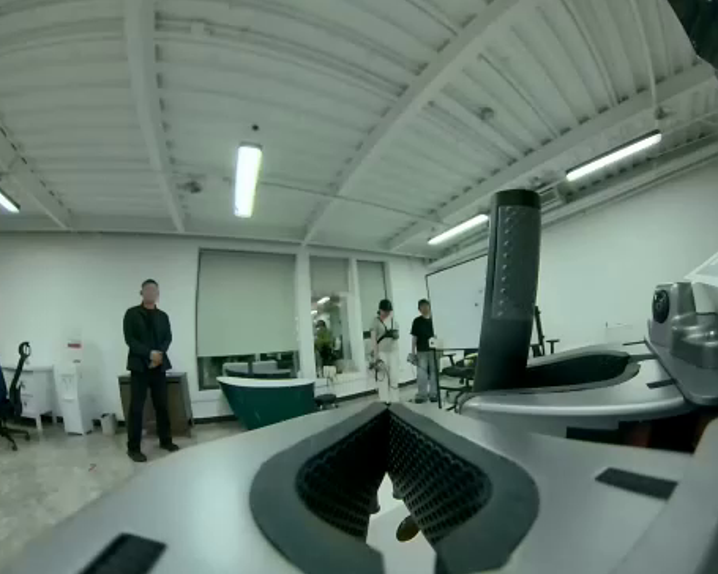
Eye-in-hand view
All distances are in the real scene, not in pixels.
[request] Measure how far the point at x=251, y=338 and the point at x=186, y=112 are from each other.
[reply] As the crow flies, the point at x=251, y=338 to the point at x=186, y=112 is 9.5 feet.
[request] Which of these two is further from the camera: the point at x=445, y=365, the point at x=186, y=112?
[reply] Between the point at x=186, y=112 and the point at x=445, y=365, the one that lies farther from the camera is the point at x=445, y=365.
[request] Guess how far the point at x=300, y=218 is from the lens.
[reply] The point at x=300, y=218 is at a depth of 11.3 feet.
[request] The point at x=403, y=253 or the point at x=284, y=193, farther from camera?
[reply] In this photo, of the point at x=403, y=253 and the point at x=284, y=193, the more distant one is the point at x=403, y=253.
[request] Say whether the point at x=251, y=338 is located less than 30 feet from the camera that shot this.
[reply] yes
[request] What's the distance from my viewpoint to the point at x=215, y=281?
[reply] Looking through the camera, the point at x=215, y=281 is about 10.8 feet away.
